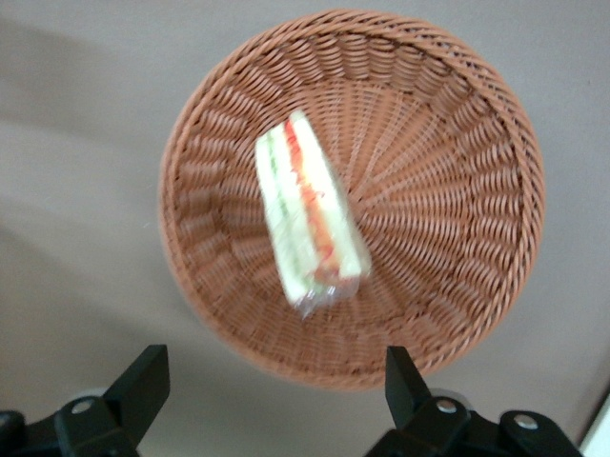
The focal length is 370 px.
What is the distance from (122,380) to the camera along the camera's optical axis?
0.390 feet

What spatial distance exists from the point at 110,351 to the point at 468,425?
403mm

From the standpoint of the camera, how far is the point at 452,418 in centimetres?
9.9

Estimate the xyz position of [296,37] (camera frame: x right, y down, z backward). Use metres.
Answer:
(-0.008, -0.139, -0.261)

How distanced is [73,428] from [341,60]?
27.9 centimetres

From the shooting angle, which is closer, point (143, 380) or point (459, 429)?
point (459, 429)

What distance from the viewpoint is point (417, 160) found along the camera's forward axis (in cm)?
30.7

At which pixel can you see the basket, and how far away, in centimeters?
(458,124), 29.2 centimeters

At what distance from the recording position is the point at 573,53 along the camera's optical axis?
29.0cm

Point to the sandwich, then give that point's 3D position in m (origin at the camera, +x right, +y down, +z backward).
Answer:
[308,223], at (0.000, -0.006, -0.233)

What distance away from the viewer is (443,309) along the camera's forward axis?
0.318 meters

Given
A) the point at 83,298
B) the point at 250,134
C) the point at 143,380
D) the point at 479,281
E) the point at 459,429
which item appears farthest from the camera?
the point at 83,298

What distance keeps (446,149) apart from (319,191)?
0.431 ft

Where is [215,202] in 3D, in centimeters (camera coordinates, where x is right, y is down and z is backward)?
(-8.3, -2.8, -33.4)

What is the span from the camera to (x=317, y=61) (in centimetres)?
28.8

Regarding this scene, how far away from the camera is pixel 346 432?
0.386 meters

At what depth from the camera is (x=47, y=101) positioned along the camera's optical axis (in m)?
0.346

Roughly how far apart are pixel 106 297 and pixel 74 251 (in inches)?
2.22

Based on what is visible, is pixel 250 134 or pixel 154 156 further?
pixel 154 156
